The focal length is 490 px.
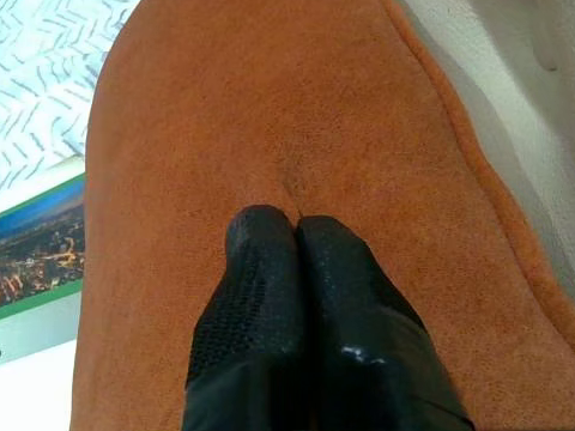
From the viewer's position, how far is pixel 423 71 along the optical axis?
0.449 feet

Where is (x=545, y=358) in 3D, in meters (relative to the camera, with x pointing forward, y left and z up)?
(0.103, -0.053, -0.029)

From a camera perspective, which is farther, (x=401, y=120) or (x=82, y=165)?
(x=82, y=165)

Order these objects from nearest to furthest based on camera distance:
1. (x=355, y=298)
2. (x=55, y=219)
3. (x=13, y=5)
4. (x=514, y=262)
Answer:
(x=355, y=298), (x=514, y=262), (x=55, y=219), (x=13, y=5)

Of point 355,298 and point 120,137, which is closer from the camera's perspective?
point 355,298

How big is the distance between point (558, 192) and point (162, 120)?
0.117 meters

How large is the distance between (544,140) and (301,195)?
6.4 cm

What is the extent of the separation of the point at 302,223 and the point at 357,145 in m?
0.039

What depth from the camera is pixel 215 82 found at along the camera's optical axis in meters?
0.149

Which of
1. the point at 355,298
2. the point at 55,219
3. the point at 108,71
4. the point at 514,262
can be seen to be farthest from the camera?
the point at 55,219

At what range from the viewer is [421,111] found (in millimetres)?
128

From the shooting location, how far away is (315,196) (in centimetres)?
11.8

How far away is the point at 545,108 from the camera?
127mm

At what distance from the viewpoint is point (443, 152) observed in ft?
0.403

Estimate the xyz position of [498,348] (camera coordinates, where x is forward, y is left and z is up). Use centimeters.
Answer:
(10.3, -4.4, -2.8)

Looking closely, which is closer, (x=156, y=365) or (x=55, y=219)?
(x=156, y=365)

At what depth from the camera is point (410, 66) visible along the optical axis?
137 millimetres

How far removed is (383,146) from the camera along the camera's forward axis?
122mm

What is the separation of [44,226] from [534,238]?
13.32 inches

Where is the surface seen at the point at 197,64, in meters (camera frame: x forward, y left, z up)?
(0.159, 0.031, 0.051)

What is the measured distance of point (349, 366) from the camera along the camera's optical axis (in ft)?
0.211

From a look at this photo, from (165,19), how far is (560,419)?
0.588ft

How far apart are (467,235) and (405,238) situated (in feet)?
0.049
